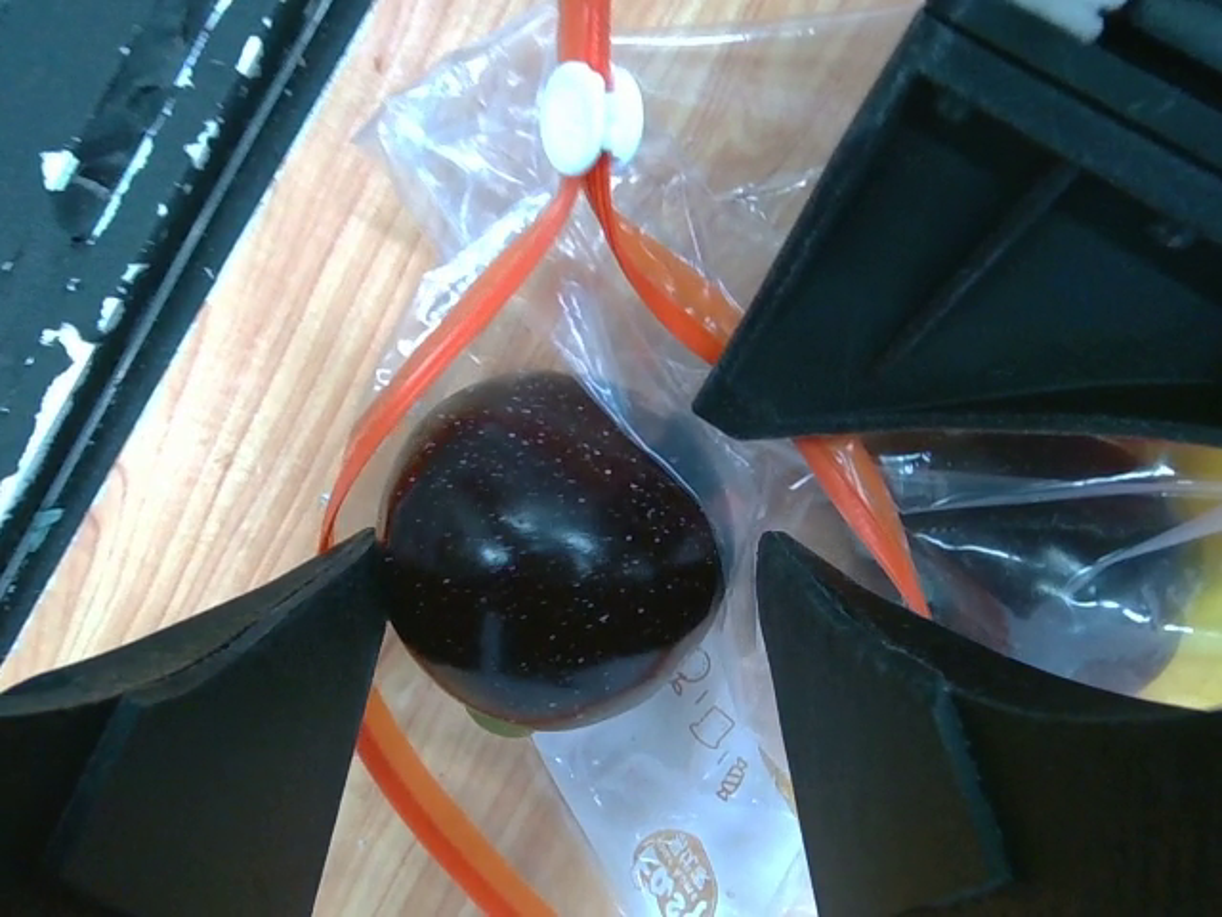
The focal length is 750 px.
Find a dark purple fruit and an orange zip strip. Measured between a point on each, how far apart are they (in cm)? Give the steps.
Dark purple fruit: at (554, 581), depth ≈ 12.2 cm
Orange zip strip: at (659, 276), depth ≈ 13.9 cm
Gap across the image ≈ 5.7 cm
Depth gap = 13.9 − 12.2 = 1.7 cm
Straight-line distance = √(gap across the image² + depth gap²) = √(5.7² + 1.7²) = 5.9 cm
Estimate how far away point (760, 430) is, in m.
0.14
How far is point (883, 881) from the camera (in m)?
0.08
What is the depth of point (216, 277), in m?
0.15
